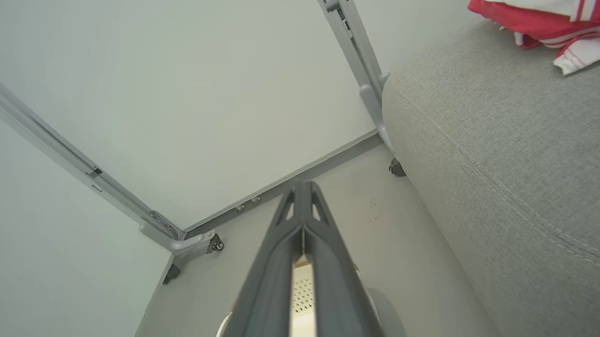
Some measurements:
1. Which is closest to the camera between the surface at (413, 19) and the seat seen at (507, 136)?
That would be the seat seen at (507, 136).
2. What's the camera's distance to the surface at (208, 336)?
Roughly 71.8 centimetres.
3. Compute the norm of the vector from the surface at (205, 261) to the seat seen at (507, 136).
~101.8 centimetres
4. Give me the depth of the surface at (335, 19).
Around 69.1 centimetres.
5. Could you estimate how far the surface at (511, 43) is from the camera?
About 32.1 centimetres from the camera.
